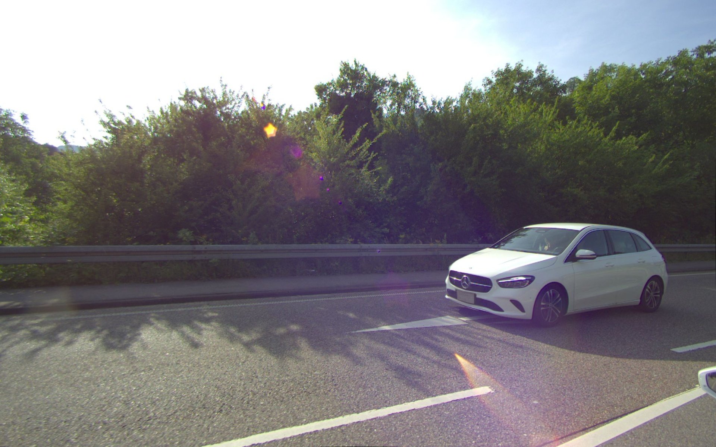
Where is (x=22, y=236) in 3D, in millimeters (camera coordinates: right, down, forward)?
(-7867, 238, 8531)

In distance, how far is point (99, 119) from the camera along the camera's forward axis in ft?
35.1

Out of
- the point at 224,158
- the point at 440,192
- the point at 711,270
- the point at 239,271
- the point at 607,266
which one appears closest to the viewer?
the point at 607,266

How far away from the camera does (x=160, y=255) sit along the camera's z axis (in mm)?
7669

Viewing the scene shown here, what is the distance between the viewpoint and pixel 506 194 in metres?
14.0

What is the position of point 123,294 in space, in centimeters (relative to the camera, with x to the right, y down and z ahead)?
(-405, 112, 627)

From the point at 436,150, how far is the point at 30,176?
95.8 feet

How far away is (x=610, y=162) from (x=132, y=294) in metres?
18.1

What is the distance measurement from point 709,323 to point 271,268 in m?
8.18

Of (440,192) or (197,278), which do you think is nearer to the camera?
(197,278)

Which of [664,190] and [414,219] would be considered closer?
[414,219]

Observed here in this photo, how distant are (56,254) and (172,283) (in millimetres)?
2082

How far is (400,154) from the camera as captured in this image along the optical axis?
12.9m

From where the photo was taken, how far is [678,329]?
17.8ft

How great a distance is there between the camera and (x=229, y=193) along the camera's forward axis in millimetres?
9878

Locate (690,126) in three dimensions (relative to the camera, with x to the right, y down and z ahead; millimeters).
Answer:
(19613, -5689, 21873)

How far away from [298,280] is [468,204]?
27.3 ft

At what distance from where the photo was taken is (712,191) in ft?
63.8

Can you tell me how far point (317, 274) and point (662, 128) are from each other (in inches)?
943

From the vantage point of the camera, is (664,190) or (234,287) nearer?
(234,287)

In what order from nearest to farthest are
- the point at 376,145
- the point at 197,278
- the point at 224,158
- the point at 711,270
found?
the point at 197,278, the point at 224,158, the point at 711,270, the point at 376,145

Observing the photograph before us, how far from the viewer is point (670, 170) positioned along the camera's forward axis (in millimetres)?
19517

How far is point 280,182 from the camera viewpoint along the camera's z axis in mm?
11612
